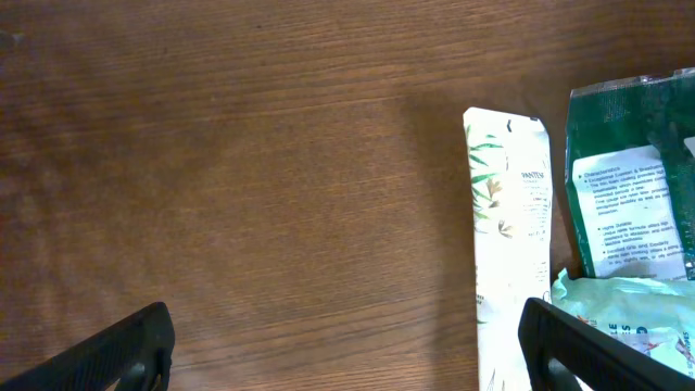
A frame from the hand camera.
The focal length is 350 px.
To tap the pale pouch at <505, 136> on the edge nearest to the gripper, which edge should the gripper aim for, left or right as seen by the camera? -> left
If someone at the camera is told to take the leftmost of the two, which do they pick, the pale pouch or the green packet at <631, 117>? -> the pale pouch
Panning which way, left or right, would carry the green packet at <631, 117> out of view before it ever reaches the centre? -> left
